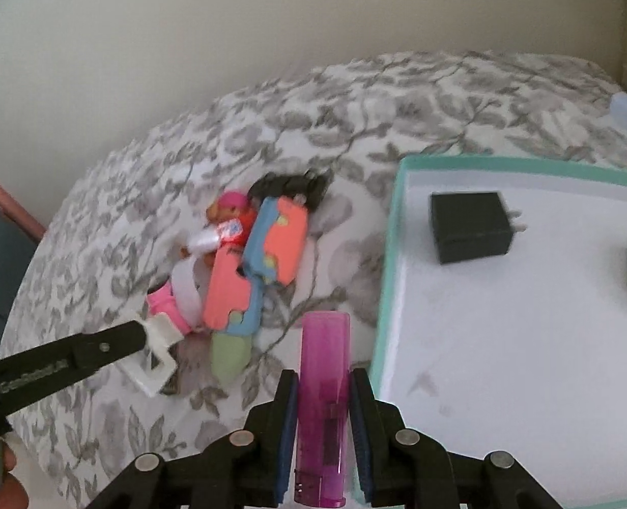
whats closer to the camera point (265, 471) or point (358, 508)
point (265, 471)
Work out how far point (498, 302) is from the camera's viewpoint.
17.1 centimeters
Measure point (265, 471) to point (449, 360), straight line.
13.7 centimeters
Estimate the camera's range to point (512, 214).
19.4 centimeters
